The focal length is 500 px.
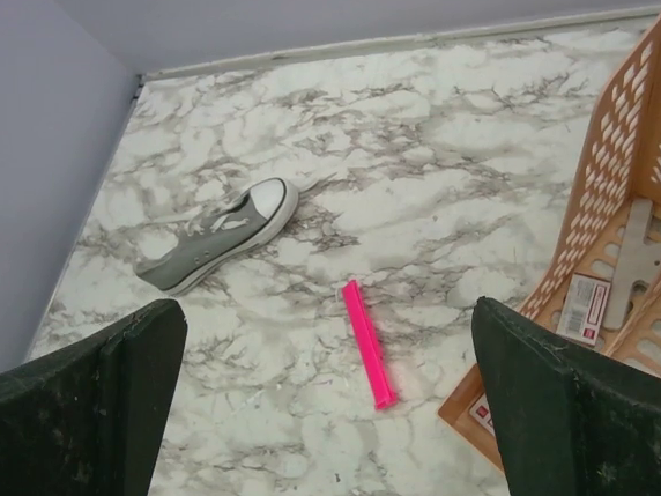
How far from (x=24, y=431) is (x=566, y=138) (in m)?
0.647

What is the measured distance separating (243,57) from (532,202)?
1.964 ft

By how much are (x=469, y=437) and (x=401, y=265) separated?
0.218 m

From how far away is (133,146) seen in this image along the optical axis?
953 mm

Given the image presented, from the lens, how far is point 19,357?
2.902ft

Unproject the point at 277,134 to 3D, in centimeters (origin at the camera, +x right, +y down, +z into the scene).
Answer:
(-8.4, -18.2, 80.8)

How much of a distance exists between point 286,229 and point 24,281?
19.83 inches

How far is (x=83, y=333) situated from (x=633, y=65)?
0.811m

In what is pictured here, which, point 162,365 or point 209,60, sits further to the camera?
point 209,60

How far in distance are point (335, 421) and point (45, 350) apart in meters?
0.534

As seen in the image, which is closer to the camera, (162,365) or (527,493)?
(527,493)

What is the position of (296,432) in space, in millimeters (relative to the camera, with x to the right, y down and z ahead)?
(-40, 221, 601)

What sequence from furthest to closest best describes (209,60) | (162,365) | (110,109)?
(110,109) > (209,60) > (162,365)

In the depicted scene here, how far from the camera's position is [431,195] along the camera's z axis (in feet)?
2.136

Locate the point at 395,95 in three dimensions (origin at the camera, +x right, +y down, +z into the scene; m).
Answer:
(0.097, -0.227, 0.741)

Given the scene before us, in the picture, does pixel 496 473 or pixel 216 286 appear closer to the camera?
pixel 496 473

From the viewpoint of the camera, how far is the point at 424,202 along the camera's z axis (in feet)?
2.137

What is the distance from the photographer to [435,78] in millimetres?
725

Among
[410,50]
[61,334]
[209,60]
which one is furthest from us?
[209,60]

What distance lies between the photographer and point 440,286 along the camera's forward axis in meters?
0.598

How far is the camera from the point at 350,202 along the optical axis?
2.294ft

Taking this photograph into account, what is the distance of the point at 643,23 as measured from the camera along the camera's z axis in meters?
0.625

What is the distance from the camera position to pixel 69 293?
2.828 feet
